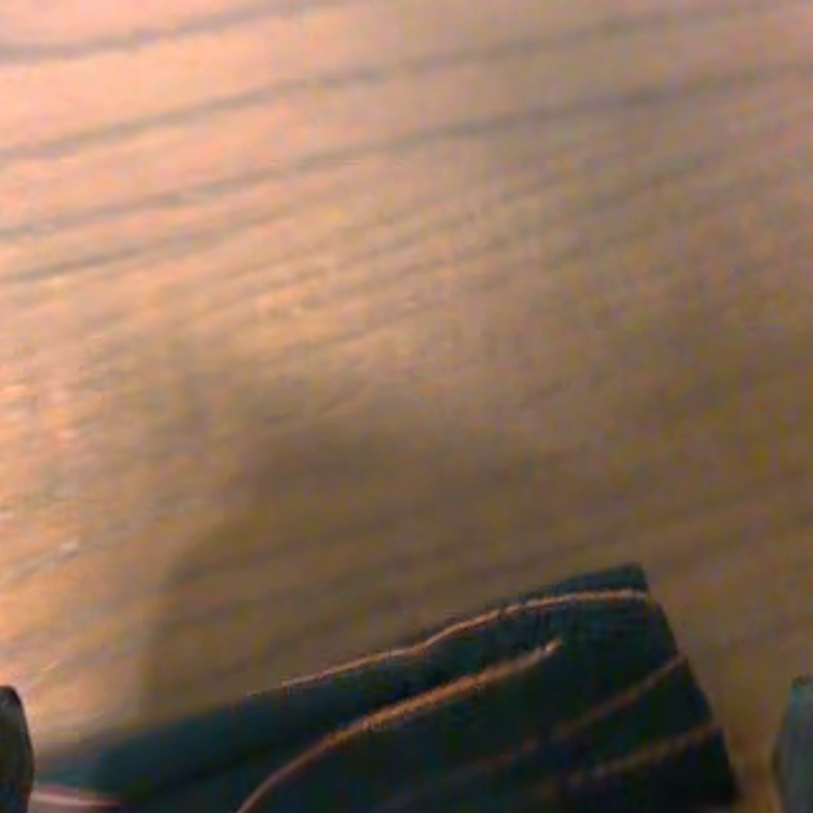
> Estimate how much forward motion is left before the fingertips draw level with the black fabric @ <486, 773>. Answer in centimeters.
1.1 cm
> can u tell if the black fabric @ <486, 773> is left or right of gripper
right
> in the cam frame, jaws up or down toward the black fabric @ <486, 773>
down
